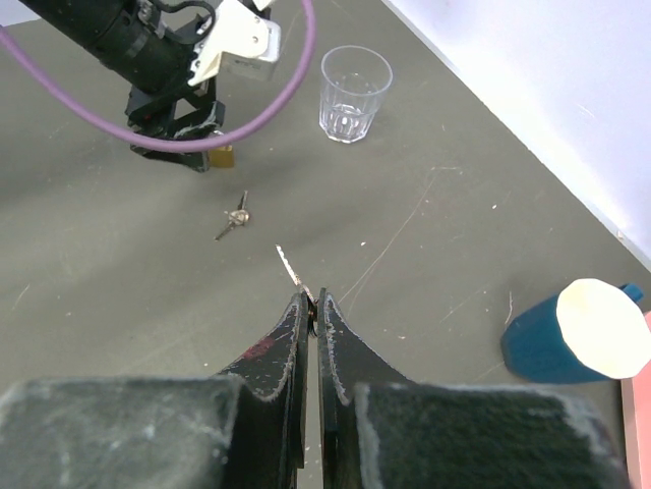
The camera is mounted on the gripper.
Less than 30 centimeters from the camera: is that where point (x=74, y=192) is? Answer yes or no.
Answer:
No.
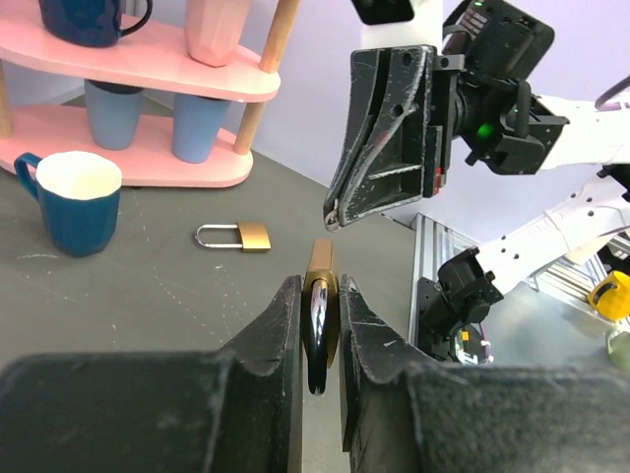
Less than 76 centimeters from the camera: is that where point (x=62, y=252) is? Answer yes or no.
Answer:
Yes.
